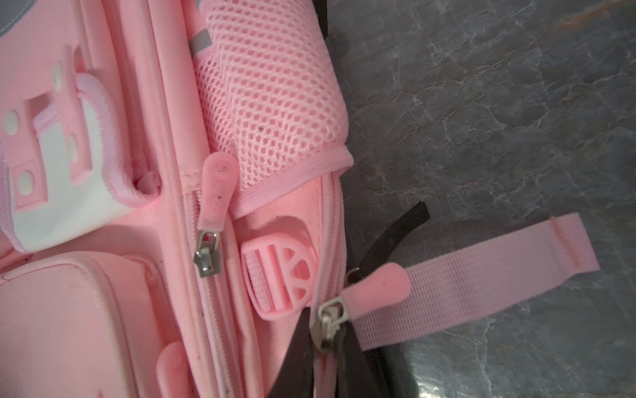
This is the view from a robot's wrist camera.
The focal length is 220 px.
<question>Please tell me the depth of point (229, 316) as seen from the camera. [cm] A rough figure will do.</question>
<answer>about 11 cm</answer>
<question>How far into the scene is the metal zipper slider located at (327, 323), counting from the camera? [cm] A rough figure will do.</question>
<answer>about 8 cm</answer>
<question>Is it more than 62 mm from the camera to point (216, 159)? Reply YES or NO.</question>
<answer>YES</answer>
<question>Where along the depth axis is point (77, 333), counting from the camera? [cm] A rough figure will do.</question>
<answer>about 11 cm</answer>
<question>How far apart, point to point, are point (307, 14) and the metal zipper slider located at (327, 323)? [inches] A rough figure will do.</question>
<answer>about 5 in</answer>
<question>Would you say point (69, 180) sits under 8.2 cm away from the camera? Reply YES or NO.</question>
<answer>NO</answer>
